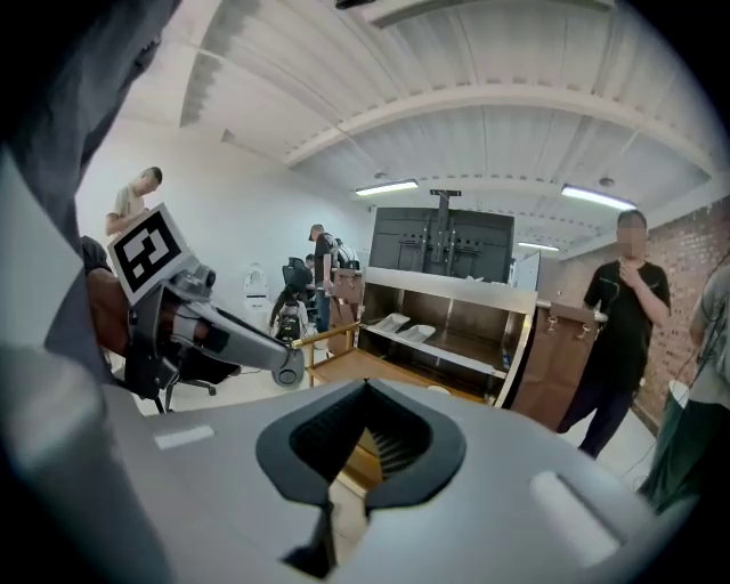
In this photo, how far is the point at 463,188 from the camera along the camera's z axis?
2.471m

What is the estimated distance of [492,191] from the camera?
250.4 centimetres

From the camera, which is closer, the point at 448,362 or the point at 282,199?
the point at 448,362

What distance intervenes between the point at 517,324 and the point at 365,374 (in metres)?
0.689

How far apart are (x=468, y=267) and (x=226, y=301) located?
2.962 m

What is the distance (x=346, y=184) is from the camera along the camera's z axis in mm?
3204

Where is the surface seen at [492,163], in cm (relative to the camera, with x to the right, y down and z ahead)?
(186.9, -191.9, 185.6)

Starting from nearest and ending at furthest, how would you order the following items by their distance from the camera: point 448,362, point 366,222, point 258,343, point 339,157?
point 258,343 → point 448,362 → point 339,157 → point 366,222

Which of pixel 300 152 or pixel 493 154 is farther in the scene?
pixel 300 152

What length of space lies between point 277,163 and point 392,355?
328.4 cm

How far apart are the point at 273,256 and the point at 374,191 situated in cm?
193.5

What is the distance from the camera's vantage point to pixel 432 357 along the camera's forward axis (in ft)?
3.651

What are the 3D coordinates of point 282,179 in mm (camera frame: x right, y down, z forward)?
(-1389, -1898, 2417)

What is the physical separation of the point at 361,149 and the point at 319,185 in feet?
3.942

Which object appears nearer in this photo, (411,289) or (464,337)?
(411,289)

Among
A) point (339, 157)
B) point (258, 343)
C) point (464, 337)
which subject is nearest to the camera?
point (258, 343)

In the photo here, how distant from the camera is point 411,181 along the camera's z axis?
2.185 meters

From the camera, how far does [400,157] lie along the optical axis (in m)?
2.216

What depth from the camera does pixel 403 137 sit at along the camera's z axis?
1.778 metres

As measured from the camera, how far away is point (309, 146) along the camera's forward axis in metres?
1.974

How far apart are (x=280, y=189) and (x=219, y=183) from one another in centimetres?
95.0

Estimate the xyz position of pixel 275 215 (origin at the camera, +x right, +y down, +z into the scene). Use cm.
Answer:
(-145.7, -126.7, 247.1)

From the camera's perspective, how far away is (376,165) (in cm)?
249.4
